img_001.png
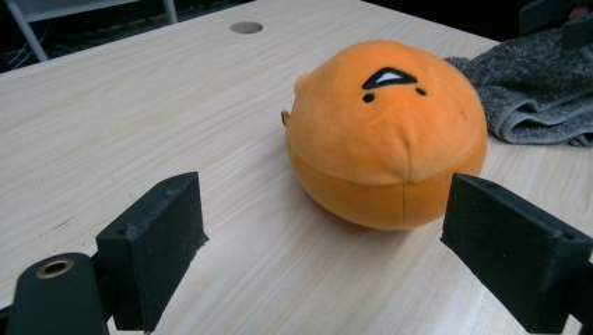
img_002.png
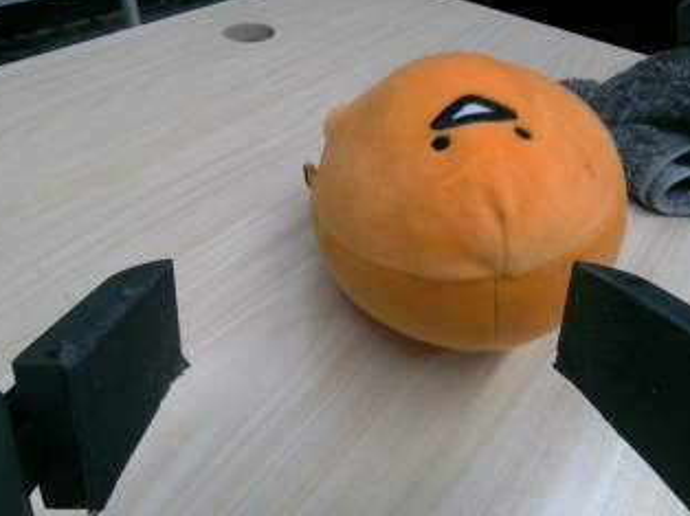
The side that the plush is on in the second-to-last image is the right.
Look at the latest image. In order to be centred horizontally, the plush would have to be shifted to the left.
